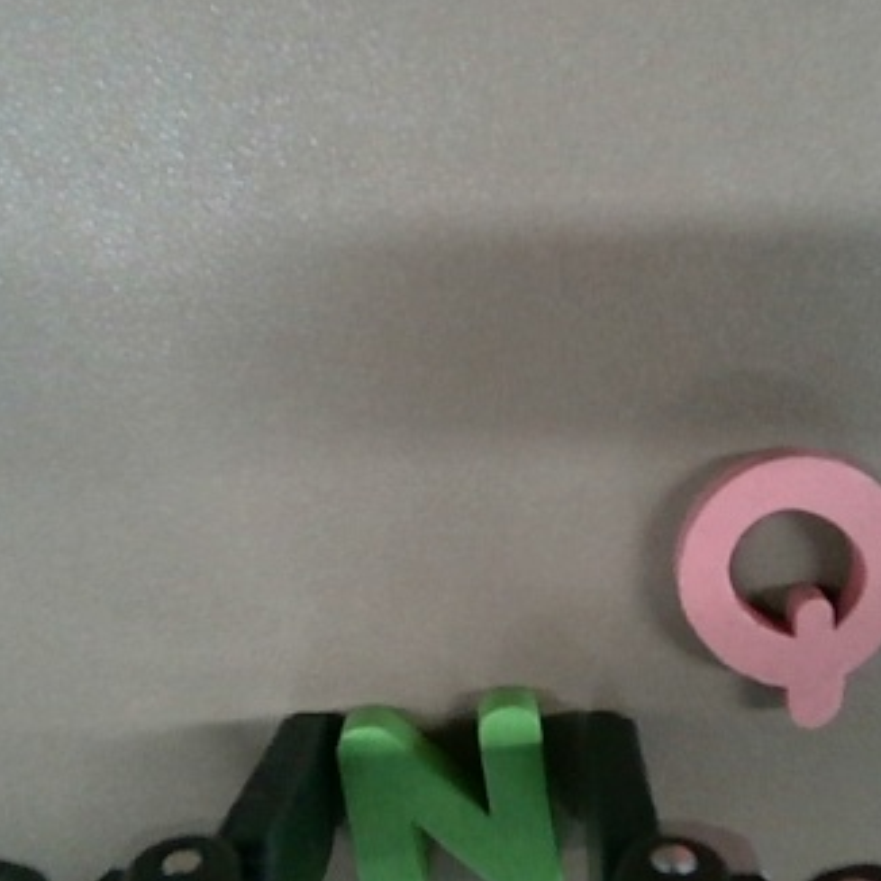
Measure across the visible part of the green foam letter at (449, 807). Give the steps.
True size: about 2.9 cm
Endpoints: (349, 821), (547, 794)
Size in the image = sqrt((547 - 349)^2 + (821 - 794)^2) = 200 px
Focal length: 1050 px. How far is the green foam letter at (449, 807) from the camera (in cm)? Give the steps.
Distance = focal length * true size / size in the image = 1050 * 2.9 / 200 = 15.2 cm
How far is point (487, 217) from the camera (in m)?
0.144
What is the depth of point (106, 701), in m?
0.155
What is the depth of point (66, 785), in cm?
15.7
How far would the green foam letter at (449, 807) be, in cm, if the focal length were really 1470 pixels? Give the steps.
Distance = focal length * true size / size in the image = 1470 * 2.9 / 200 = 21.3 cm
